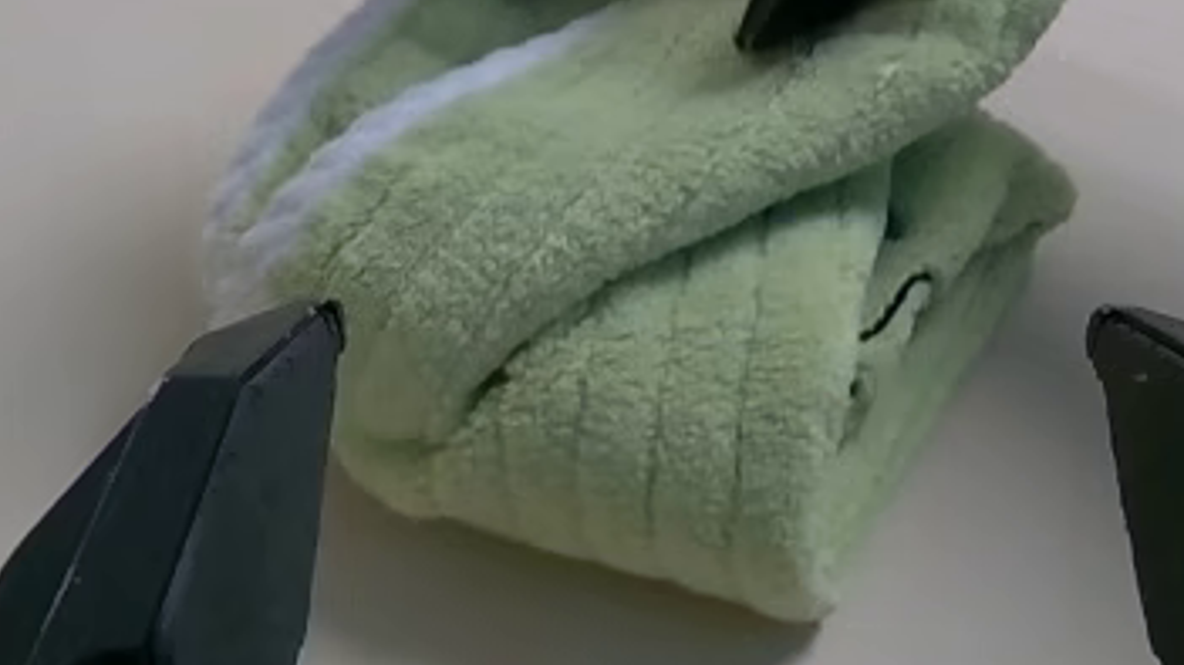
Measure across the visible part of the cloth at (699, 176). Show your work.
True span ≈ 15.5 cm
Edge pixels: (306, 67), (1024, 267)
Span in the image = √((1024 - 306)² + (267 - 67)²) = 745 px
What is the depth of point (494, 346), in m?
0.198
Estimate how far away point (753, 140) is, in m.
0.206
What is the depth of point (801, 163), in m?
0.207
